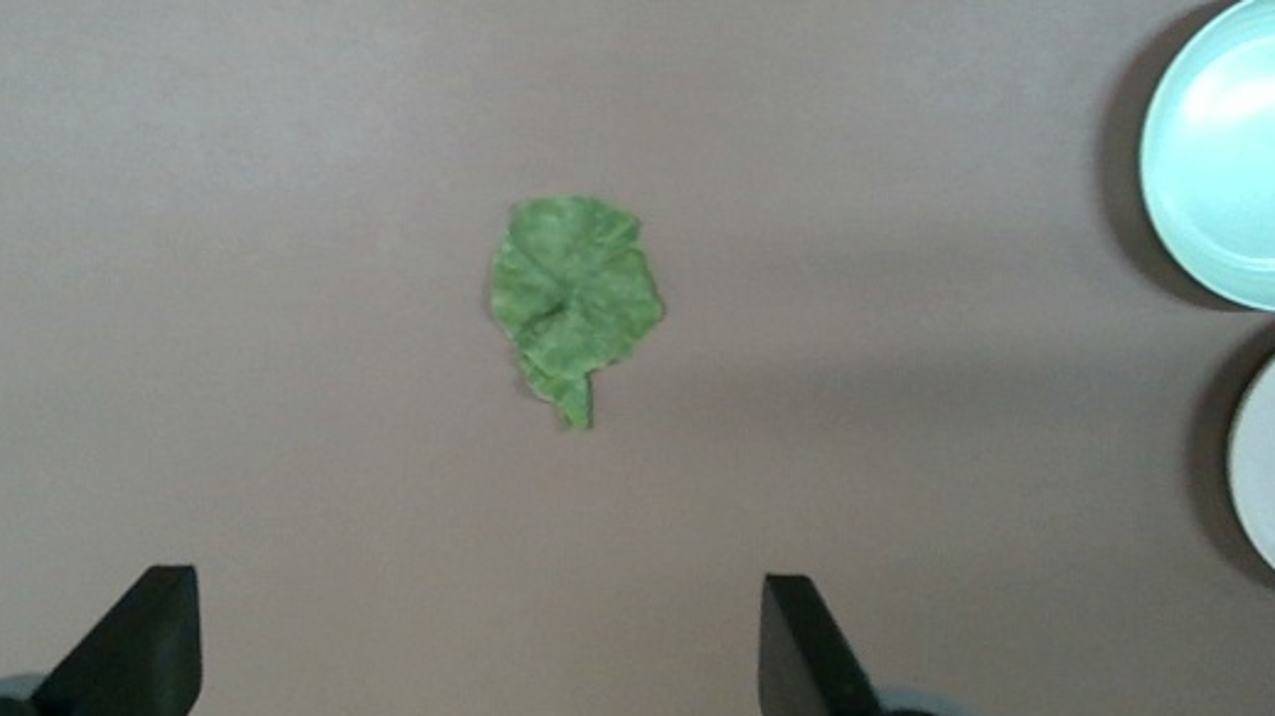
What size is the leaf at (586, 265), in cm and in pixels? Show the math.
Physical size: about 11.8 cm
Edge pixels: (520, 364), (623, 211)
Size in pixels = sqrt((623 - 520)^2 + (364 - 211)^2) = 184 px
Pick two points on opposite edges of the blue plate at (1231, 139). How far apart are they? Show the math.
Physical size: about 17.4 cm
Edge pixels: (1230, 11), (1230, 298)
Size in pixels = 298 - 11 = 287 px
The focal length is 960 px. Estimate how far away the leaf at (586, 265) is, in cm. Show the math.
Depth = focal length * physical size / size in pixels = 960 * 11.8 / 184 = 61.6 cm
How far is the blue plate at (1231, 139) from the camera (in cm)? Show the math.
Depth = focal length * physical size / size in pixels = 960 * 17.4 / 287 = 58.2 cm
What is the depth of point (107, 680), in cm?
12.0
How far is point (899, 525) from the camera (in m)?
0.62
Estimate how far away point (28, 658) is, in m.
0.65
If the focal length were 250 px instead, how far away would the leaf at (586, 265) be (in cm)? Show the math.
Depth = focal length * physical size / size in pixels = 250 * 11.8 / 184 = 16.0 cm
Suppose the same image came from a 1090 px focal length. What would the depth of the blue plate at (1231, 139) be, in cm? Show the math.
Depth = focal length * physical size / size in pixels = 1090 * 17.4 / 287 = 66.1 cm
